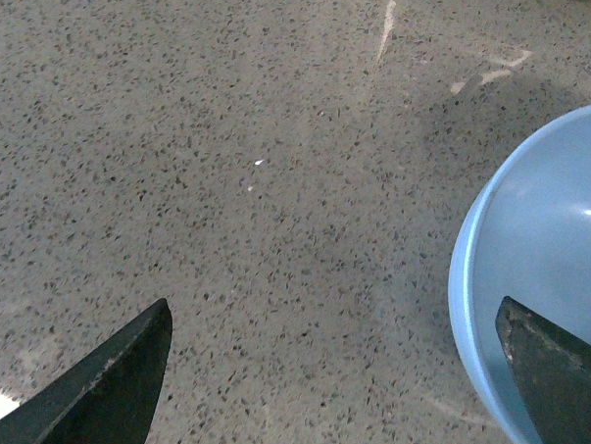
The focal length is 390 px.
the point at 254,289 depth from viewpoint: 17.0 cm
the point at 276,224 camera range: 17.7 cm
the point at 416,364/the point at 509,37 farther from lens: the point at 509,37
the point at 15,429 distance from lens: 5.9 cm
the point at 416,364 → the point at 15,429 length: 14.5 cm
